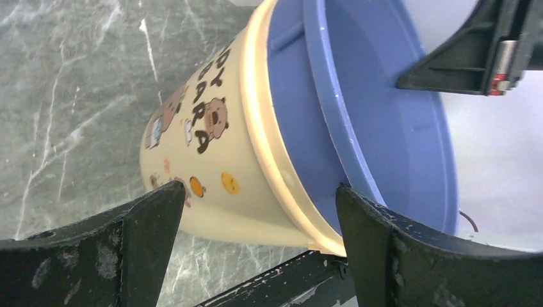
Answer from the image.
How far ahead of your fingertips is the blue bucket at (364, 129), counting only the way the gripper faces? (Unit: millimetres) 155
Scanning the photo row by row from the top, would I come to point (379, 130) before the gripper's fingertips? yes
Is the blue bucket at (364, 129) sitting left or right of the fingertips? right
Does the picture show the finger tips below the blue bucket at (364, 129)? yes
